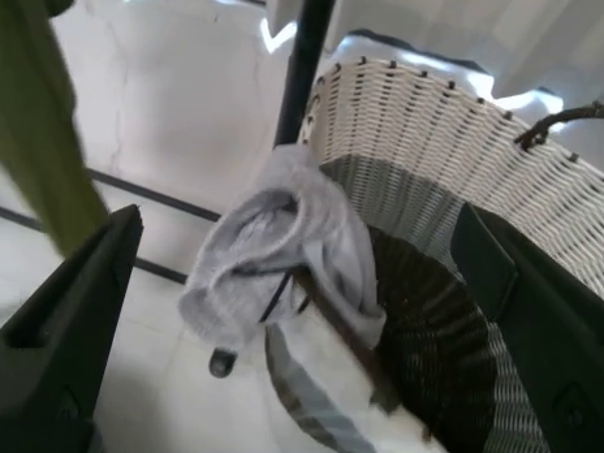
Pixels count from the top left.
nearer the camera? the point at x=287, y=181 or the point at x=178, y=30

point at x=287, y=181

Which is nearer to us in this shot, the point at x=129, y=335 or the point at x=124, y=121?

point at x=129, y=335

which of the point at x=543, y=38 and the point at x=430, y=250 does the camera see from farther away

point at x=543, y=38

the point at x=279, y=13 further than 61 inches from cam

No

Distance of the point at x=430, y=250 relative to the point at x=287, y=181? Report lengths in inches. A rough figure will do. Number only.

18

